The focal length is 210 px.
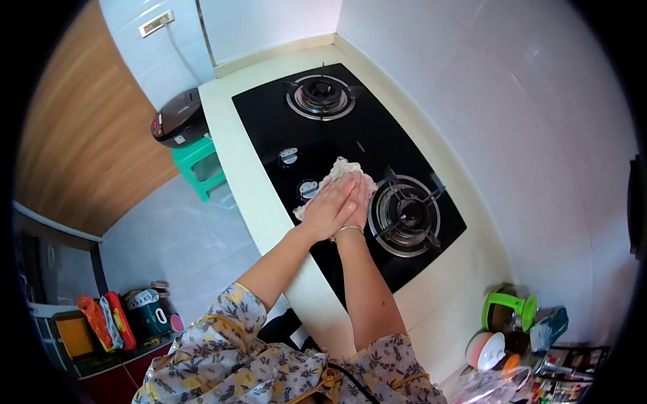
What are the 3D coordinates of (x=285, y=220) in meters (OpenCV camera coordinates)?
(-0.099, 0.030, 0.460)

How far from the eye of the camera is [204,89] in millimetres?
549

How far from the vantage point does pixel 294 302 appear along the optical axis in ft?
1.377

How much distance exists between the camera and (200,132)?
874mm

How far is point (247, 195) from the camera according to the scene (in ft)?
1.532

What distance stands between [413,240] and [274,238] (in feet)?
1.110

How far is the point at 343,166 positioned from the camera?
489mm

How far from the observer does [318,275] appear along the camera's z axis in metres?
0.435

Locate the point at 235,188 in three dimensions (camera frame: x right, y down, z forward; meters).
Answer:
(-0.229, -0.049, 0.471)

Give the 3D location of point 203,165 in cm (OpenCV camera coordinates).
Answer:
(-91.9, -31.3, 129.2)

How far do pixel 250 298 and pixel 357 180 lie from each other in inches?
13.62

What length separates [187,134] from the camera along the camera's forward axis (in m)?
0.864

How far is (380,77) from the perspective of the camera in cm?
60.5

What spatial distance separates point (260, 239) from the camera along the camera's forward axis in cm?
44.5

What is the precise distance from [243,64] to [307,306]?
0.808 meters

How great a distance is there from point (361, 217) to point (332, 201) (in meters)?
0.076
